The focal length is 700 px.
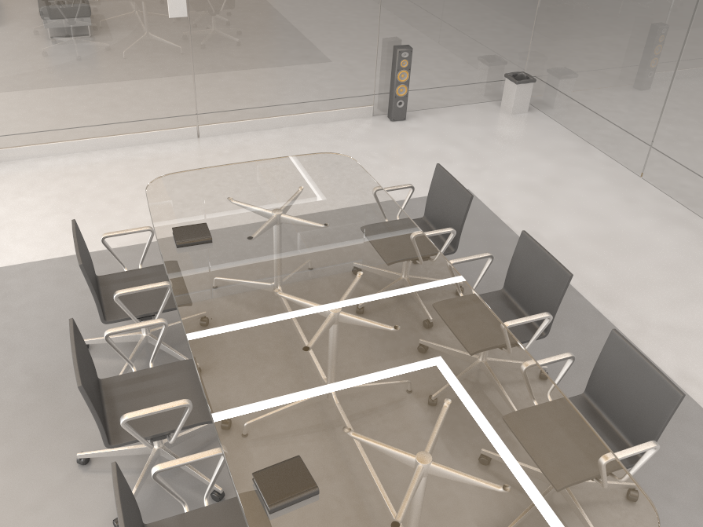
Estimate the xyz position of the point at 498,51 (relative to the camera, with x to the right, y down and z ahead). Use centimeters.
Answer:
(147, -212, 696)

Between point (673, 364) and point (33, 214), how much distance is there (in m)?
4.42

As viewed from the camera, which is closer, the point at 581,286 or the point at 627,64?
the point at 581,286

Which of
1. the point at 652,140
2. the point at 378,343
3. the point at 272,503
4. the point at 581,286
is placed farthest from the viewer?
the point at 652,140

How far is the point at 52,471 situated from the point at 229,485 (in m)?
0.84

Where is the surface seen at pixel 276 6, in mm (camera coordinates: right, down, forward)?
(-637, -2167, 5849)

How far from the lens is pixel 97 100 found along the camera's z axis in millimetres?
5712

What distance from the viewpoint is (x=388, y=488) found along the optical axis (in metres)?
2.42

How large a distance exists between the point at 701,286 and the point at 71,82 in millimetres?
4963

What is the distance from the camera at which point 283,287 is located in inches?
131

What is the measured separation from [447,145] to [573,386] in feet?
10.00

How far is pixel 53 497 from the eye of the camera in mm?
3141

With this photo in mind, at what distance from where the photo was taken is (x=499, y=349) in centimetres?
303

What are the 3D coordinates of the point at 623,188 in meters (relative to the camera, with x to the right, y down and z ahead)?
(2.26, -0.62, 5.83)

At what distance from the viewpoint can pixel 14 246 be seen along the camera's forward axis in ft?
15.5

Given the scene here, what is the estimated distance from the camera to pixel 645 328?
14.3 ft

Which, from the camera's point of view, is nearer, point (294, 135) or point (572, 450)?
point (572, 450)

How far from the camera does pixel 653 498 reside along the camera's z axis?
3.31 metres

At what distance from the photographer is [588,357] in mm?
4089

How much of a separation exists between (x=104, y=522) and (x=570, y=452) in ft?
6.55

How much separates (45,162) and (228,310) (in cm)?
341

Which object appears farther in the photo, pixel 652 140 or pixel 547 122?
pixel 547 122

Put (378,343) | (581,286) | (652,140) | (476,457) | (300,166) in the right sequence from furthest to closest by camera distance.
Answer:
(652,140) > (581,286) > (300,166) > (378,343) > (476,457)
